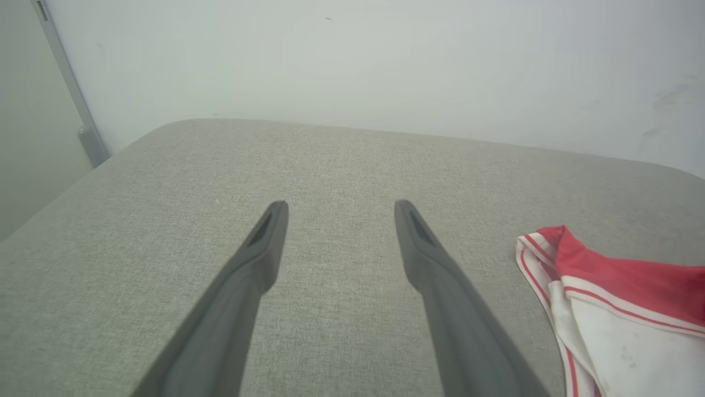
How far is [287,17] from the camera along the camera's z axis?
543 millimetres

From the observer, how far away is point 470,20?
1.773 feet

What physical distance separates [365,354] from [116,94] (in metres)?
0.811

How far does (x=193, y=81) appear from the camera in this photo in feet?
2.019

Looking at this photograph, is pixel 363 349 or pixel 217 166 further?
pixel 217 166

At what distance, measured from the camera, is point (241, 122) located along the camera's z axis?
1.586 feet

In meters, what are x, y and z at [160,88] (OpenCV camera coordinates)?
(-0.453, -0.239, 0.625)

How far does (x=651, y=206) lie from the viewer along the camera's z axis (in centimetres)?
35.7

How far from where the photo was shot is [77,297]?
0.195 metres

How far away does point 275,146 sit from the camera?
0.398 m

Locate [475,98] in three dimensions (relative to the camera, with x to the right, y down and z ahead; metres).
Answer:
(0.287, -0.212, 0.627)

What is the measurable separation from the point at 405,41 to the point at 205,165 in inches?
18.34

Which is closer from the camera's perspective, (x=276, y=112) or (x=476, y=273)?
(x=476, y=273)

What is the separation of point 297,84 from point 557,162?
535mm

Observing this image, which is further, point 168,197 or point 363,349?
point 168,197

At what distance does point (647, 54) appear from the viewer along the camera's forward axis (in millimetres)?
562

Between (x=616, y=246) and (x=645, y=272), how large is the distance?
4.0 centimetres

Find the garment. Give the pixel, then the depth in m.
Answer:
(617, 320), 0.199 m
